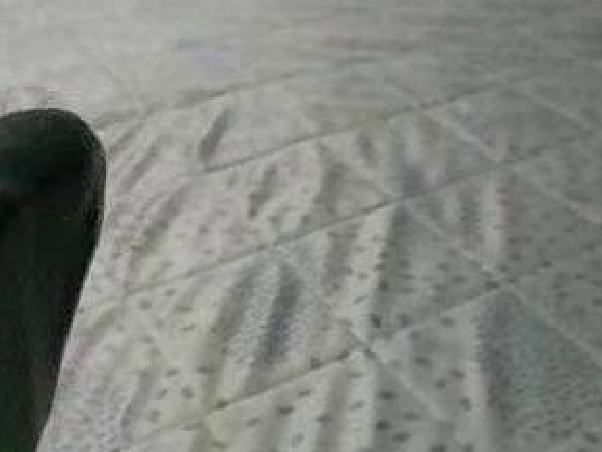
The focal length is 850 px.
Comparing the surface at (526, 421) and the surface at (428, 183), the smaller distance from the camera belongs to the surface at (526, 421).
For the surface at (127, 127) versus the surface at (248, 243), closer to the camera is the surface at (248, 243).
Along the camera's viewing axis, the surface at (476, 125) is 25.8 inches out.
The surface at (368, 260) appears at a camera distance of 20.6 inches.
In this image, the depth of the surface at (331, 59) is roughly 29.3 inches.
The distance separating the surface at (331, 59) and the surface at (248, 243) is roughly 10.6 inches.
